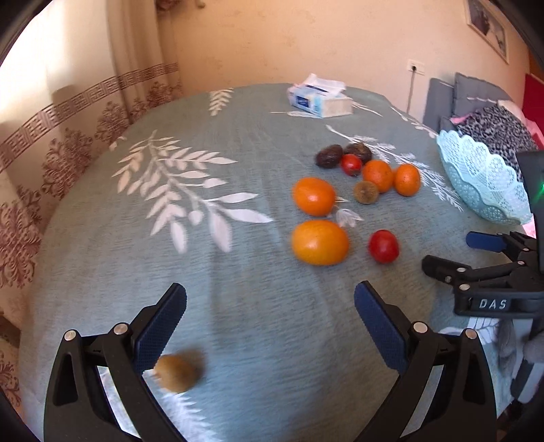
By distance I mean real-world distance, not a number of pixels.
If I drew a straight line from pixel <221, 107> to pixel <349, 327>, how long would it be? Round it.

Roughly 0.51m.

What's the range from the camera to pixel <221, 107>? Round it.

Roughly 0.44m.

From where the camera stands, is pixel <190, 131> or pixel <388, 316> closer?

Pixel <388, 316>.

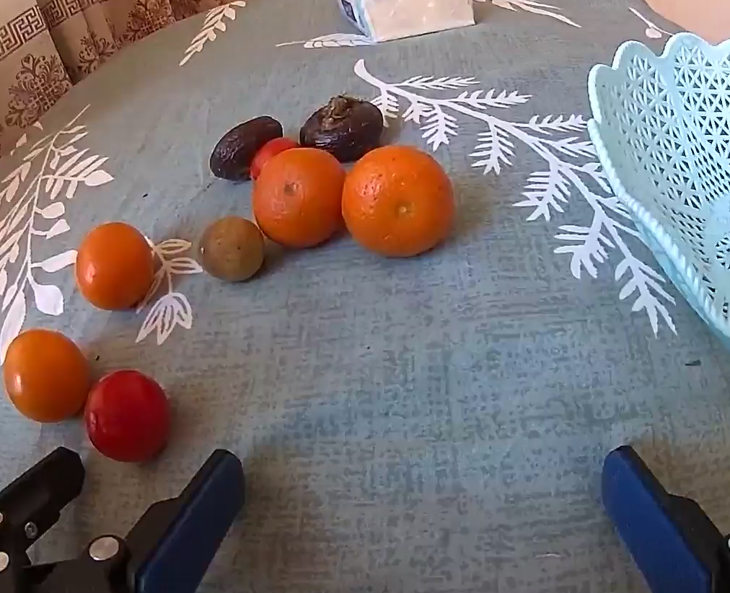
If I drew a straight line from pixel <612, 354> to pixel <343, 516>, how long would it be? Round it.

Roughly 0.09m.

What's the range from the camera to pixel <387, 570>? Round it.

Roughly 0.09m.

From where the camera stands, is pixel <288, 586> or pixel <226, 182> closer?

Pixel <288, 586>.

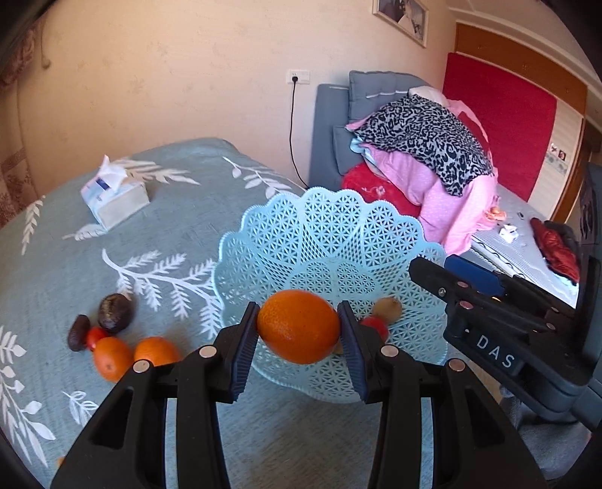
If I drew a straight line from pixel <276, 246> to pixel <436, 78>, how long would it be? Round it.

Roughly 3.49m.

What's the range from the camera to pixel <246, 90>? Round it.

Roughly 1.01m.

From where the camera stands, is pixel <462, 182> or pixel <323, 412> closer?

Pixel <323, 412>.

